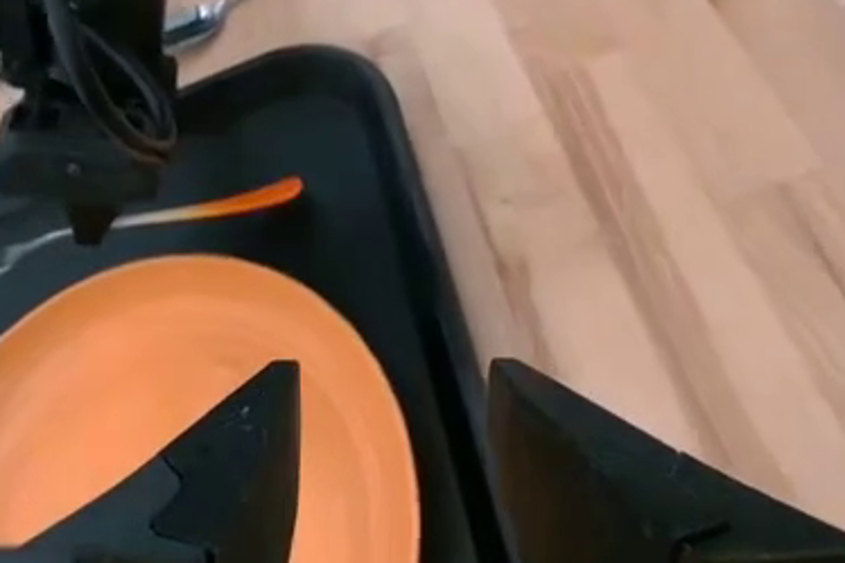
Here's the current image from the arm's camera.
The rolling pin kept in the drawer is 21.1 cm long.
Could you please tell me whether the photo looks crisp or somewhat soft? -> The photo looks somewhat soft and slightly blurry.
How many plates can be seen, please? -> One plate
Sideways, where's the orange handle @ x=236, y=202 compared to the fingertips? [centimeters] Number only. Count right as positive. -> -6.7
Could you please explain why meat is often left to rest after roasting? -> Resting helps the meat keep more of its juices when it is carved.
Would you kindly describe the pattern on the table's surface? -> It has a wood grain pattern made up of strips in lighter and darker tones.
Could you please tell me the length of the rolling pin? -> 21.1 cm
